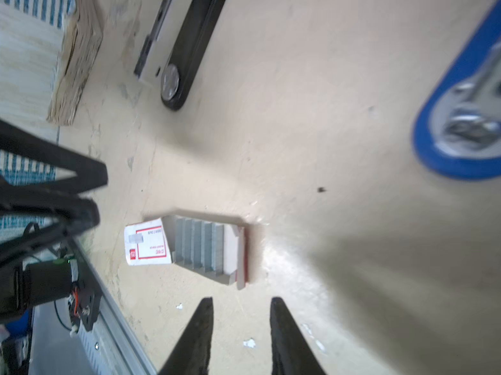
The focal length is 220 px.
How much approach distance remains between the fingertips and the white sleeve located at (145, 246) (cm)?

Close to 10.8cm.

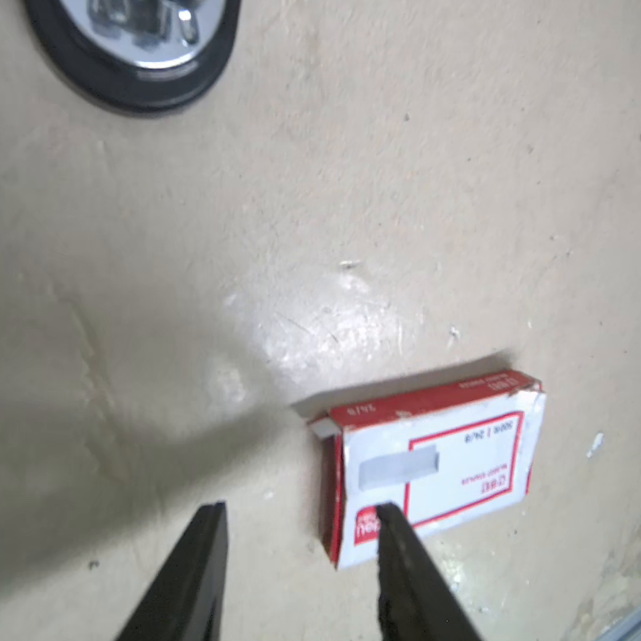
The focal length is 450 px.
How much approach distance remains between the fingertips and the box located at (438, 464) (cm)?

Close to 2.9cm.

